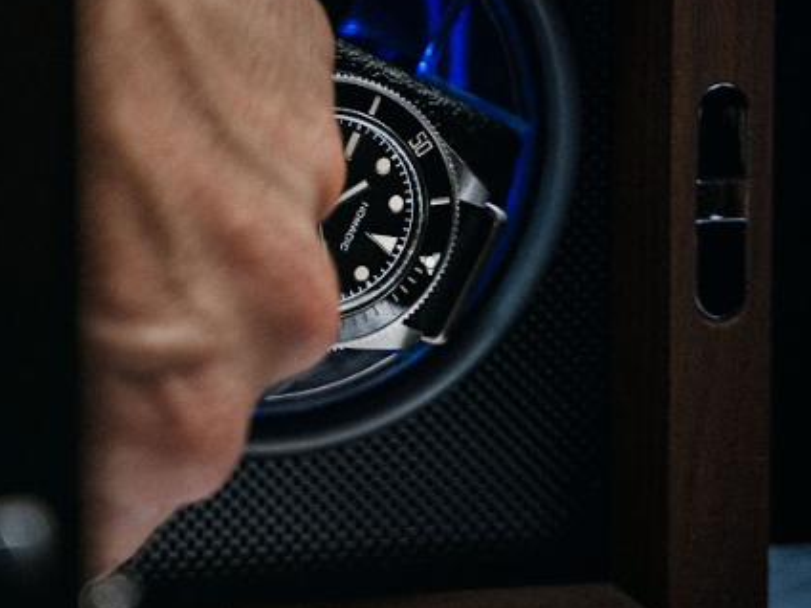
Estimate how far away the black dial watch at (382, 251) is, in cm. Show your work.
Edge pixels: (359, 49), (280, 413)
Actual span ≈ 5.0 cm
Span in the image = sqrt((359 - 280)^2 + (413 - 49)^2) = 372 px
Focal length ≈ 6410 px
Distance from the camera = focal length * actual span / span in the image = 6410 * 5.0 / 372 = 86.2 cm
